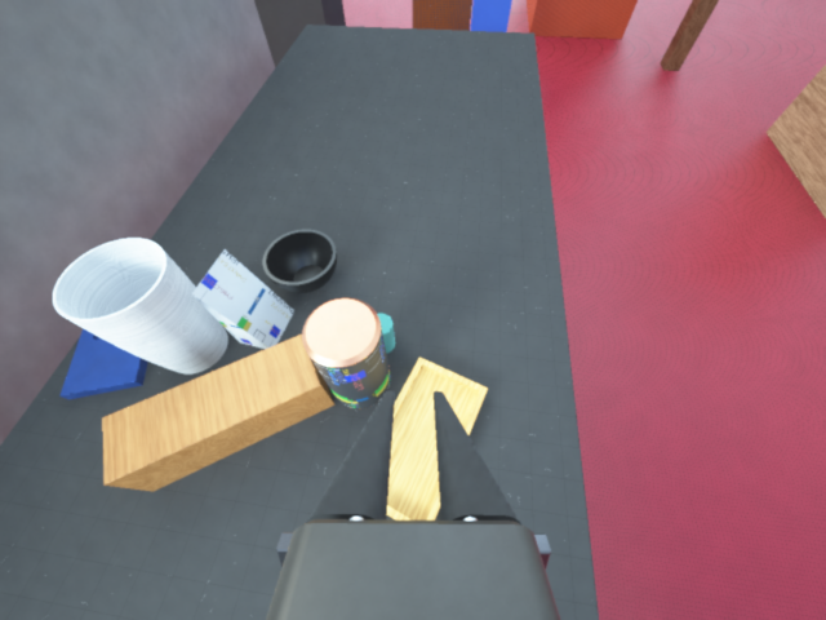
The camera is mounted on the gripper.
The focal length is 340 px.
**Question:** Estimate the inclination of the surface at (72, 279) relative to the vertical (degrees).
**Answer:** Roughly 0 degrees.

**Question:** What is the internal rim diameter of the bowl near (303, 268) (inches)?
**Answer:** Roughly 3.2 inches.

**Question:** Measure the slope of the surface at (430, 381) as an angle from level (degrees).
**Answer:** Roughly 1 degree.

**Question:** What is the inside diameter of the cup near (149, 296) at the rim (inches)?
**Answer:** Roughly 3.4 inches.

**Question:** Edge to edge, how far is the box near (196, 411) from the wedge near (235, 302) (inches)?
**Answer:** Roughly 1.3 inches.

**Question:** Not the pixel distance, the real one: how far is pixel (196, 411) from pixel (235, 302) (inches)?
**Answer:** Roughly 4.5 inches.

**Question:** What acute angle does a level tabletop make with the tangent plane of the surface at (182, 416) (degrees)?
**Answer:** Roughly 0 degrees.

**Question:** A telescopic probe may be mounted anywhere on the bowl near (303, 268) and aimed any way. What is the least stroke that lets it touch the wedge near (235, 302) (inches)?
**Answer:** Roughly 0.4 inches.

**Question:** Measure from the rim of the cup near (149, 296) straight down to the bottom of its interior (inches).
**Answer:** Roughly 5.3 inches.

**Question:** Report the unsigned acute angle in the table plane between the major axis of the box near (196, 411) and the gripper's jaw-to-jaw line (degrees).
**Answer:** Roughly 27 degrees.

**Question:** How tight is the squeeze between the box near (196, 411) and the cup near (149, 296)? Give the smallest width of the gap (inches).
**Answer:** Roughly 1.5 inches.

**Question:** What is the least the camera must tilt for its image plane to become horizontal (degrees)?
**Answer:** Roughly 32 degrees.

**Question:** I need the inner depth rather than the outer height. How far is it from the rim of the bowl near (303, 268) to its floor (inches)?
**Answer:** Roughly 1.7 inches.

